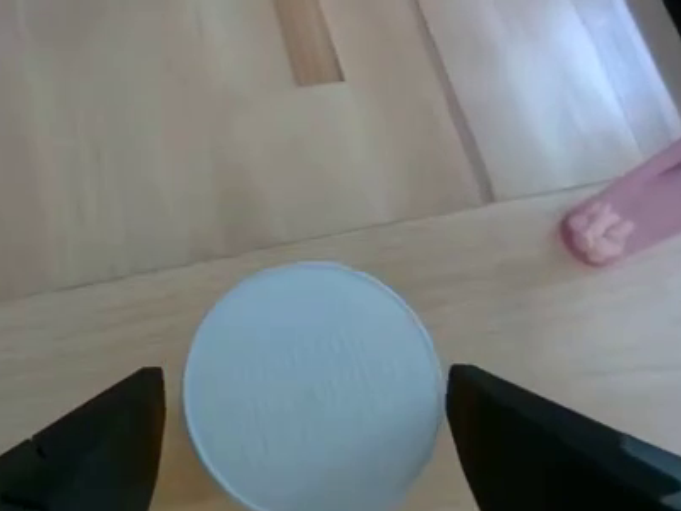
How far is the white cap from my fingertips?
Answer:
0.3 inches
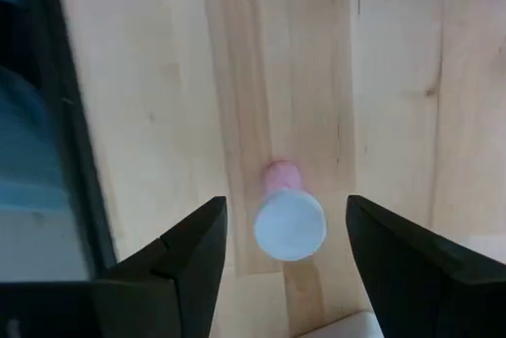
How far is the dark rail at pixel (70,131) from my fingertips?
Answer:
5.4 inches
